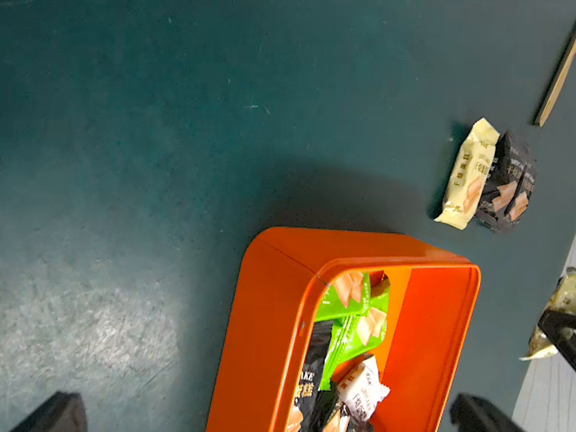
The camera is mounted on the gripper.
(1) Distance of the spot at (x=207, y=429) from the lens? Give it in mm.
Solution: The depth is 237 mm.
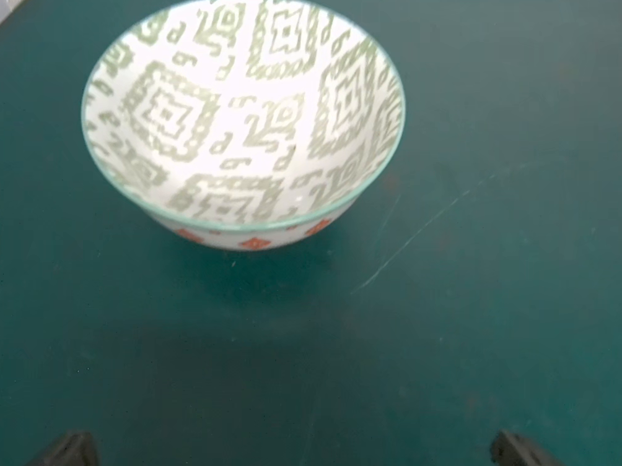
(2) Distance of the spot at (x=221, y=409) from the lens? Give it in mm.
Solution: The depth is 145 mm.
